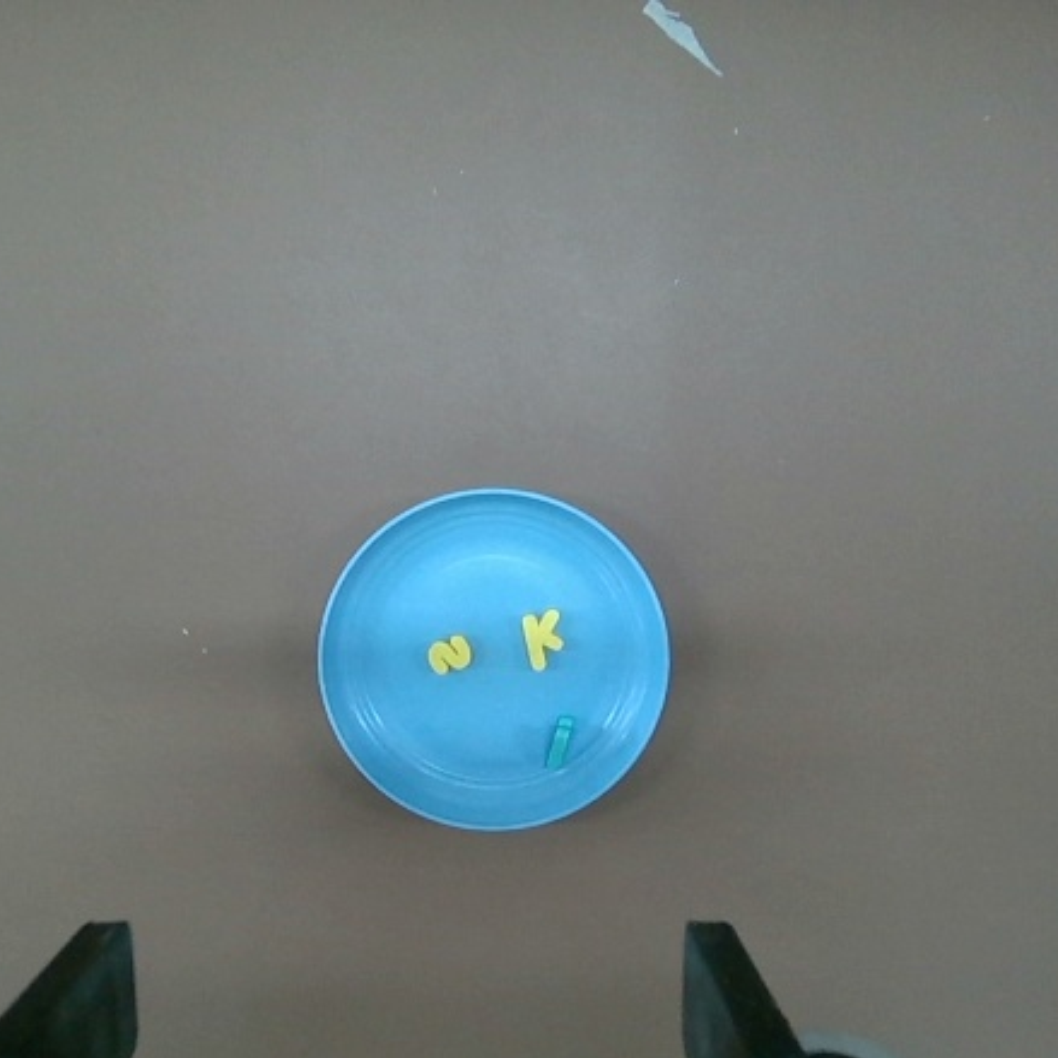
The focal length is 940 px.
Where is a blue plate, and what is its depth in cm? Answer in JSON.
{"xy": [480, 741], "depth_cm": 55.5}
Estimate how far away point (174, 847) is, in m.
0.576
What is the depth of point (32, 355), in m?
0.534
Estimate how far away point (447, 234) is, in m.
0.518
